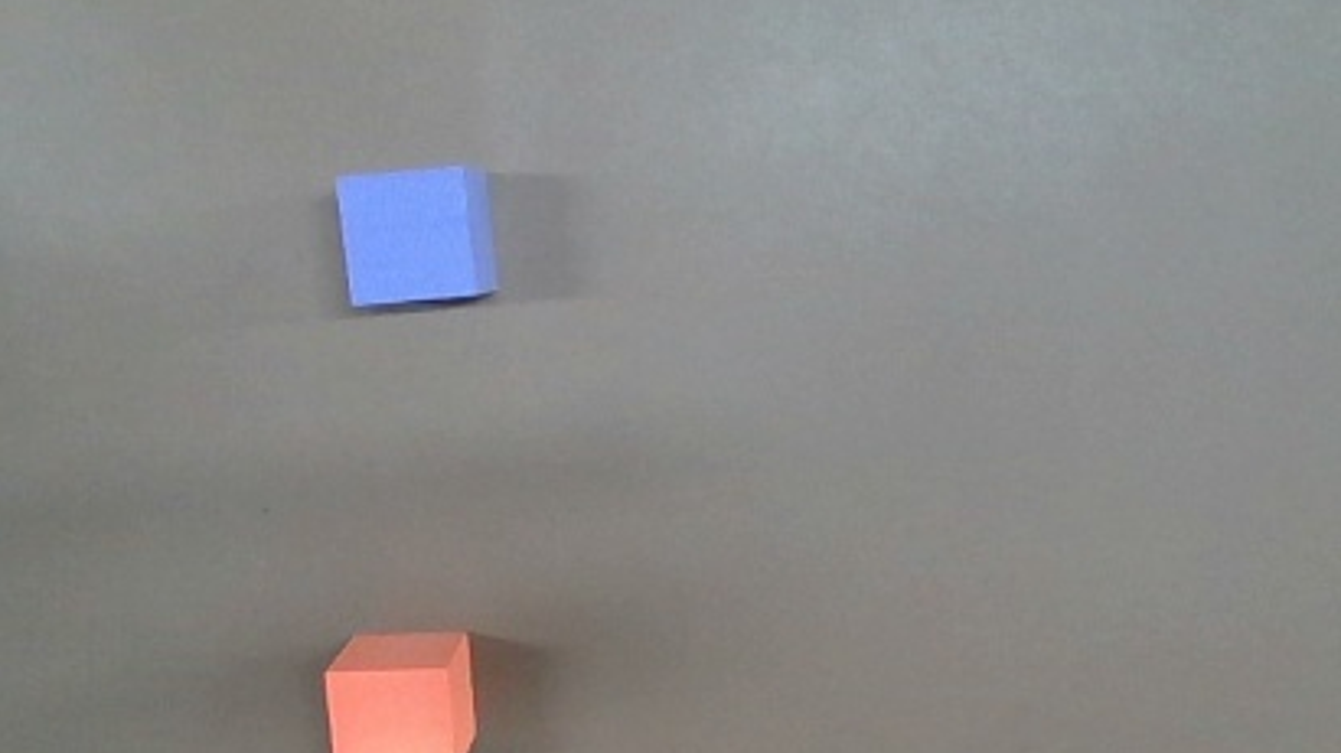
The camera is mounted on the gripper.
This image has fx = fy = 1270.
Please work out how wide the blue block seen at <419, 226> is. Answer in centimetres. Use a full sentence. The width across the blue block seen at <419, 226> works out to 6.9 centimetres.
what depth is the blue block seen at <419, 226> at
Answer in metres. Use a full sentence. The blue block seen at <419, 226> is at a depth of 0.592 metres.
